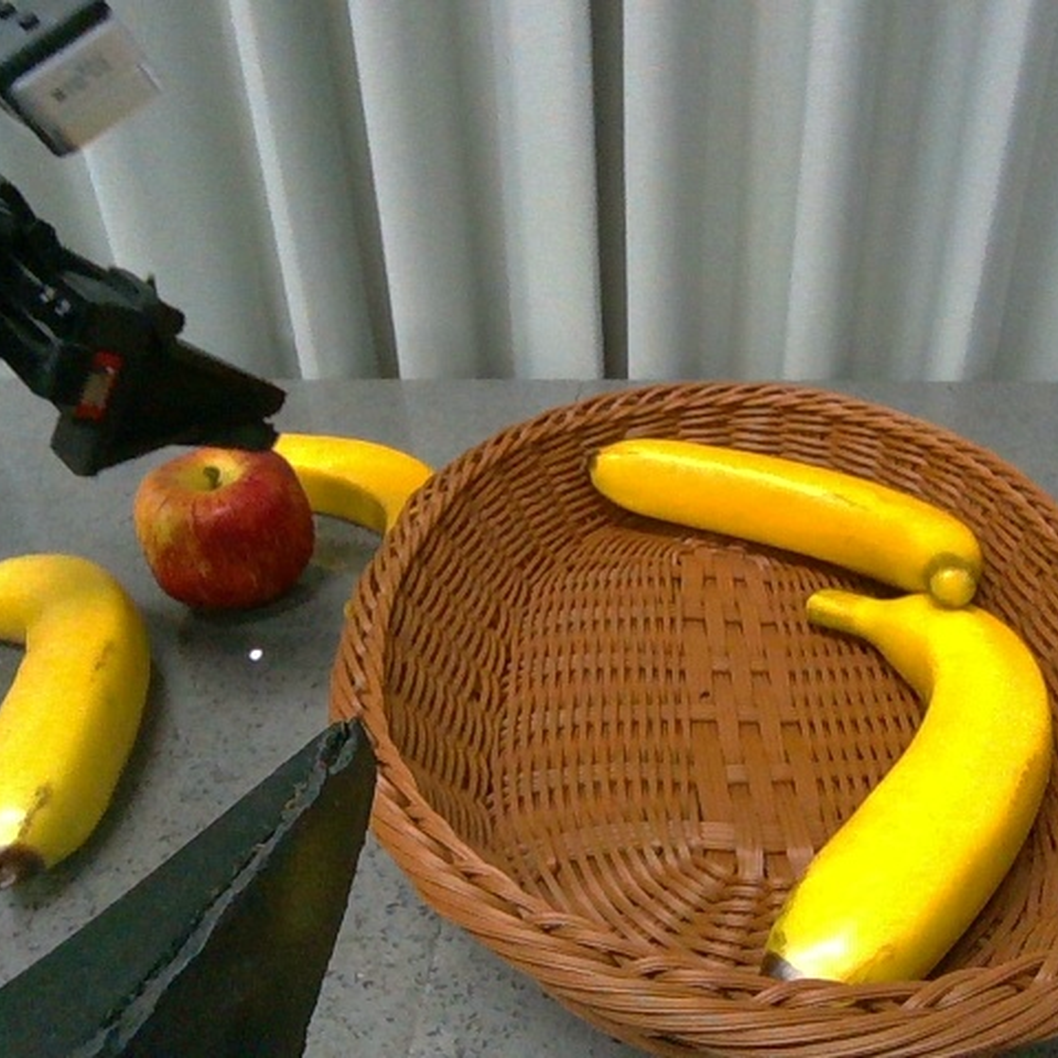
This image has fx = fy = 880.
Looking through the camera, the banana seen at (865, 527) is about 35 cm away.
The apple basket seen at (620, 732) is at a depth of 31 cm.
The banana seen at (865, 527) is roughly 4 cm across.
